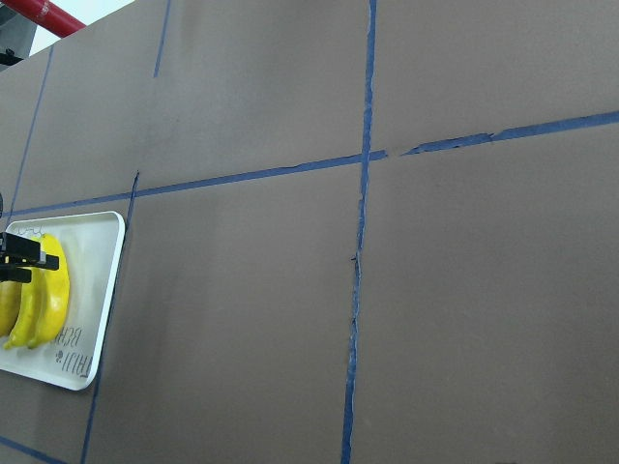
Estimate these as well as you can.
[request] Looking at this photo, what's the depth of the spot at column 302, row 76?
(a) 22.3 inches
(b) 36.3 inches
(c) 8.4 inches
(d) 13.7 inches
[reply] (a) 22.3 inches
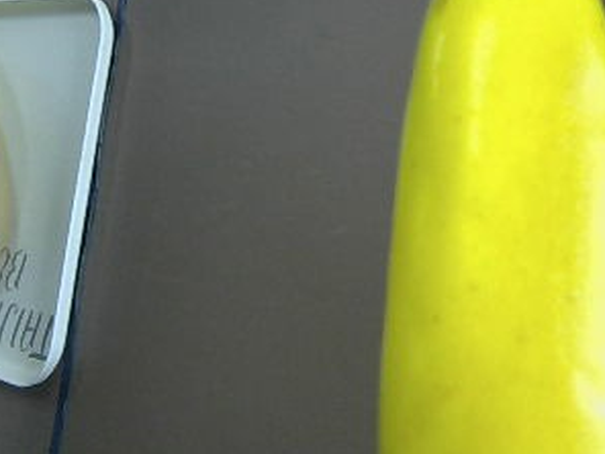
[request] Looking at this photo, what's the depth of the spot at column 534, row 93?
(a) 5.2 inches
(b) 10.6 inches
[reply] (a) 5.2 inches
